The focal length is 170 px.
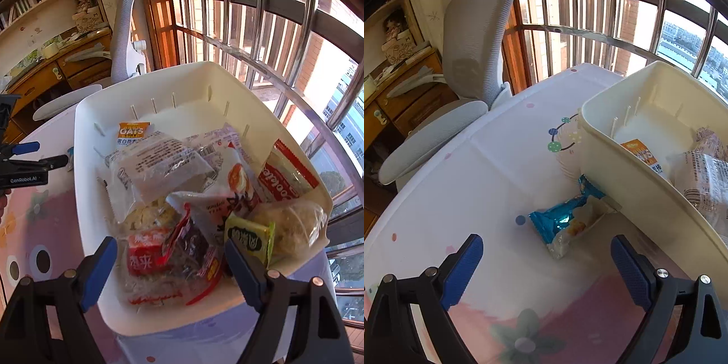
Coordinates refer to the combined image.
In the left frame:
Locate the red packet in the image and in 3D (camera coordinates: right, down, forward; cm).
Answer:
(151,252), at (-2.7, 6.4, 14.4)

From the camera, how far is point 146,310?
0.451 ft

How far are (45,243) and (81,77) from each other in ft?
3.254

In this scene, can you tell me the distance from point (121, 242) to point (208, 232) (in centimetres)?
9.2

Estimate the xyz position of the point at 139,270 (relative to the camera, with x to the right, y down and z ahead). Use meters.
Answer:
(-0.039, 0.083, 0.141)

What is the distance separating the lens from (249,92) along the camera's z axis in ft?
0.662

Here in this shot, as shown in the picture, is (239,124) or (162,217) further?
(239,124)

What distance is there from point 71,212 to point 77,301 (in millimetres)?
228

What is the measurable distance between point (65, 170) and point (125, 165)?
18.7 cm

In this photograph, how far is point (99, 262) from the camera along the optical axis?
79 millimetres

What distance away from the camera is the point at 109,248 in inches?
3.77

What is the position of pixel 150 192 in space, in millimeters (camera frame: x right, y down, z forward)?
(-32, 10, 170)

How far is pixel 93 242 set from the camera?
0.138 metres

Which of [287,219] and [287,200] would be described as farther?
[287,200]

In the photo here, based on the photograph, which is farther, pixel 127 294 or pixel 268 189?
pixel 268 189

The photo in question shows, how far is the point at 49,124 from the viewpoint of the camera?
34.5cm

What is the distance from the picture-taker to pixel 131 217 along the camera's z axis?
0.192 meters

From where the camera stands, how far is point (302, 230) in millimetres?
124
